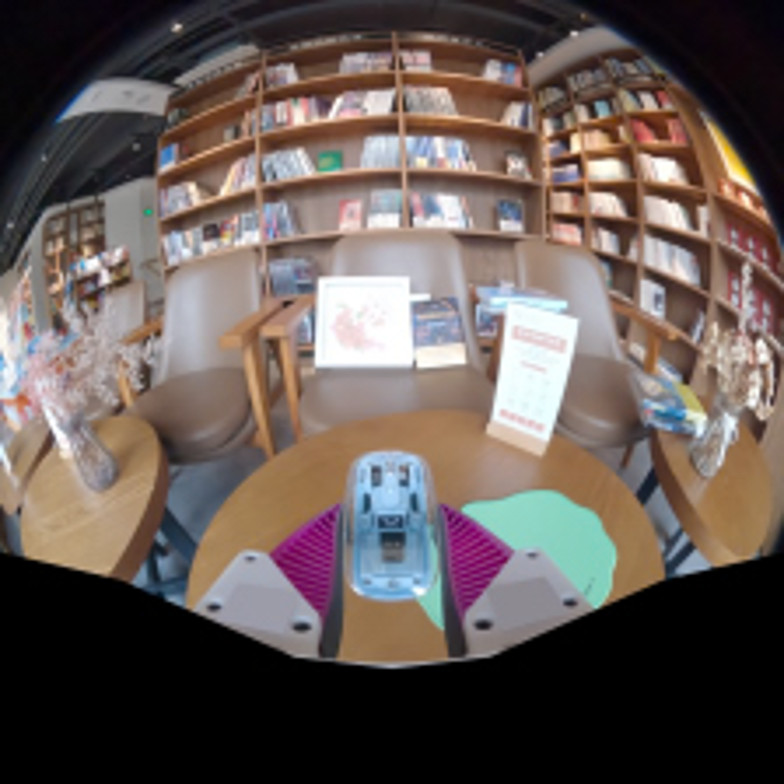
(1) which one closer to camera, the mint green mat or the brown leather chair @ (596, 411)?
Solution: The mint green mat.
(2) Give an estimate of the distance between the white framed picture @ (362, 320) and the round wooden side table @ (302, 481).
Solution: Approx. 24.9 inches.
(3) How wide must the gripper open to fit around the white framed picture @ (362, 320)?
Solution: Approx. 11.6 inches.
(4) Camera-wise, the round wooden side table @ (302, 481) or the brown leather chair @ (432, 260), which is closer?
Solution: The round wooden side table.
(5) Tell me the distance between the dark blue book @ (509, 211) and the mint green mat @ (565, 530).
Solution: Approx. 78.1 inches.
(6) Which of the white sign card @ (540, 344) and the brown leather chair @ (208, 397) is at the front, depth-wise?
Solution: The white sign card.
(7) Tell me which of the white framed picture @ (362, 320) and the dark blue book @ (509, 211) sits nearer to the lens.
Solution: The white framed picture.
